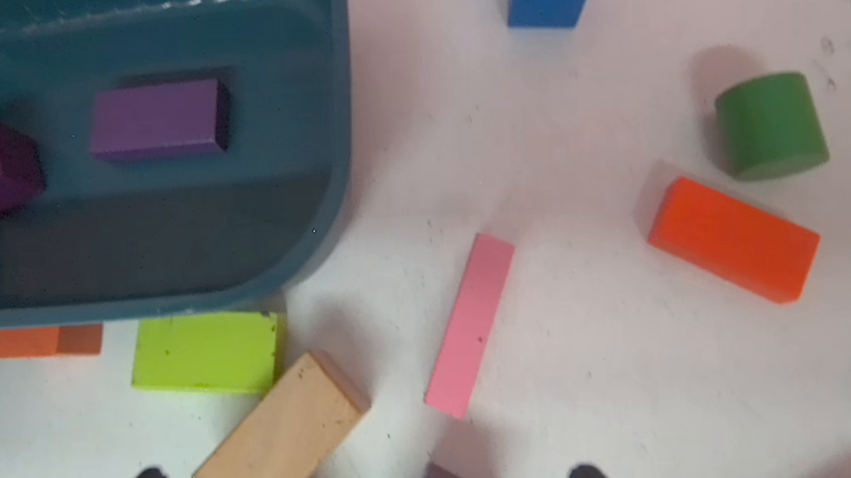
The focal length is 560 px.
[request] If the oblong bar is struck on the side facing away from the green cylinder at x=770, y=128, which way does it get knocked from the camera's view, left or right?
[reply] right
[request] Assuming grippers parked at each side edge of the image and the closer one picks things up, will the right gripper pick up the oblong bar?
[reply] no
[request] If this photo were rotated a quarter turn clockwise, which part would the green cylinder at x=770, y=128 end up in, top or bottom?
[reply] bottom
